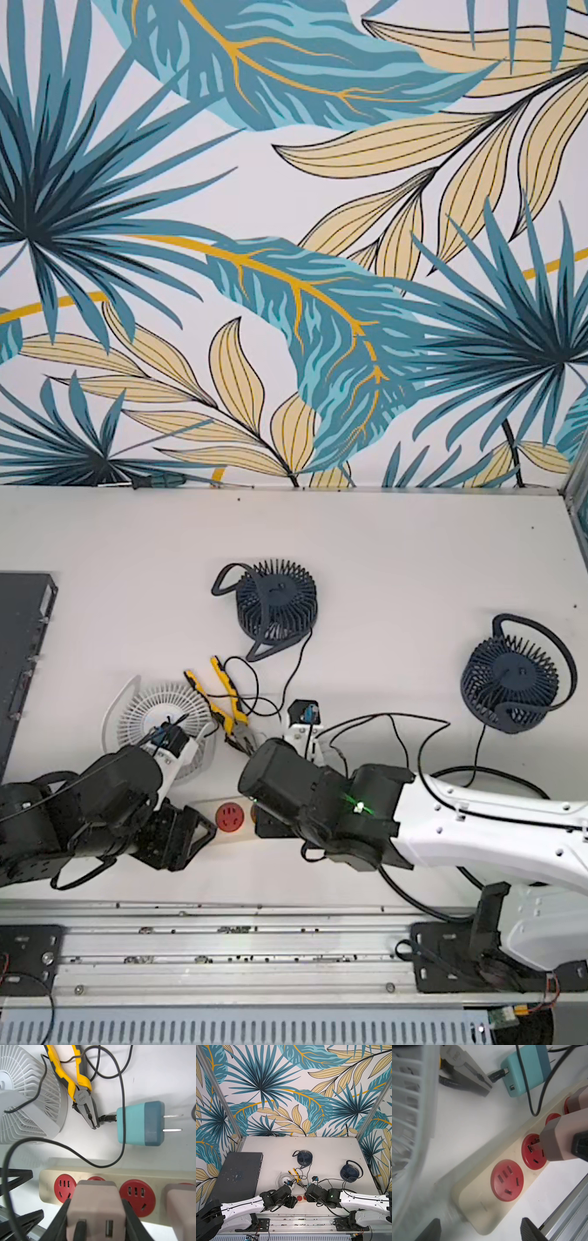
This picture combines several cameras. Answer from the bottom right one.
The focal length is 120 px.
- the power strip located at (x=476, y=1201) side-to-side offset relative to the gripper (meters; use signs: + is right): -0.004
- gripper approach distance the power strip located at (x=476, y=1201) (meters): 0.014
